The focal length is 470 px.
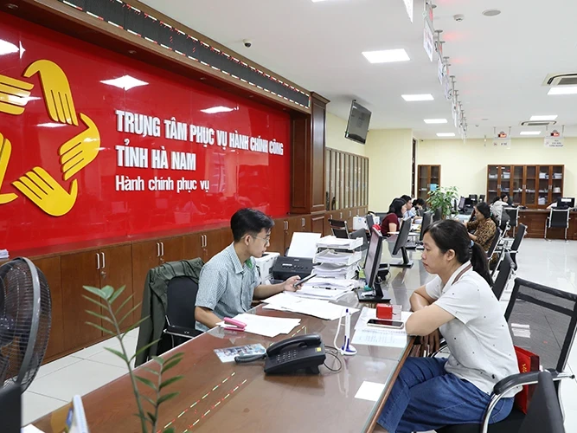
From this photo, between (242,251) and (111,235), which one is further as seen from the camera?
(111,235)

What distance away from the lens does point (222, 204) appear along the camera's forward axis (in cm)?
696

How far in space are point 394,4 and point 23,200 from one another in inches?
155

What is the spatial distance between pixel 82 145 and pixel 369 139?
11.2m

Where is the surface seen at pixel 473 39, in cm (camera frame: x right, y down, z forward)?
(228, -218, 579)

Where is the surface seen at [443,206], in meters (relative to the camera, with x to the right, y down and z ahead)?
(3.00, -0.19, 9.12)

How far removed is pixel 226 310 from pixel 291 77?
5.88 meters

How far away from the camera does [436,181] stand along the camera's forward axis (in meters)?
17.9

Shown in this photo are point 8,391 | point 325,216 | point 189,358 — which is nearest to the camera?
point 8,391

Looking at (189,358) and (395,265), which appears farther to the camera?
(395,265)

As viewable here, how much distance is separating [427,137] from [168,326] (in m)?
15.9

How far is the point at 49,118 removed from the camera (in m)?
4.19

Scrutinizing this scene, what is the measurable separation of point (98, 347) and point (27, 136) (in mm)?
1960

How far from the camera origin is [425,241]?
245 cm

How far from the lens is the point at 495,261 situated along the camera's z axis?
6172 millimetres

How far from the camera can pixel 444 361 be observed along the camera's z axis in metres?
2.40

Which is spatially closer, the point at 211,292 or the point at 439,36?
the point at 211,292

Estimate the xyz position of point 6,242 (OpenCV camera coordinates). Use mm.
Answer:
(-2321, 210, 3882)

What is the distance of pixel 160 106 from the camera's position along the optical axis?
18.3 feet

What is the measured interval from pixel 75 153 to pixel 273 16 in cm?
250

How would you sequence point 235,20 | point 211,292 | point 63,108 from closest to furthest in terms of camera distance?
point 211,292 < point 63,108 < point 235,20

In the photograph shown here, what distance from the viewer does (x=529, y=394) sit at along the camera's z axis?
200 cm

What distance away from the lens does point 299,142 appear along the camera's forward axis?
30.1ft
